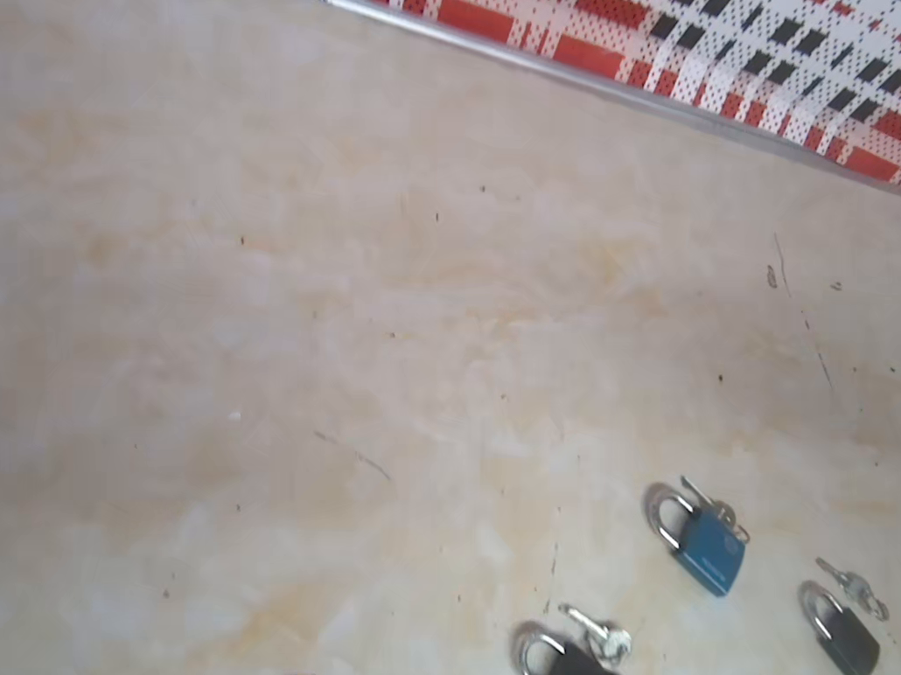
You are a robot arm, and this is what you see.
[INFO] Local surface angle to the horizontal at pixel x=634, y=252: 0 degrees
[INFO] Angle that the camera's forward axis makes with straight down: 35 degrees
